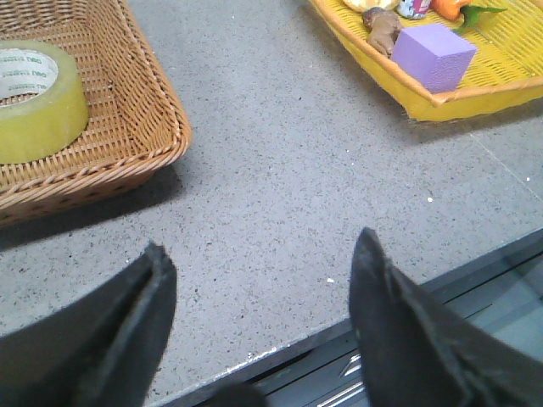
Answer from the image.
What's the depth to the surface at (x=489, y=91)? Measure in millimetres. It's roughly 394 mm from the lens.
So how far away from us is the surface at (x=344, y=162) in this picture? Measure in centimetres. Around 42 cm.
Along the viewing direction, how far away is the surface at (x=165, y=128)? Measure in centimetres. Depth: 34 cm.
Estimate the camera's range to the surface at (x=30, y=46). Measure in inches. The depth is 15 in.
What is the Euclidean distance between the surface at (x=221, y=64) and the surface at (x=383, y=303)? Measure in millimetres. Roughly 459 mm.
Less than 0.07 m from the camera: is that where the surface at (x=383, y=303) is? No.
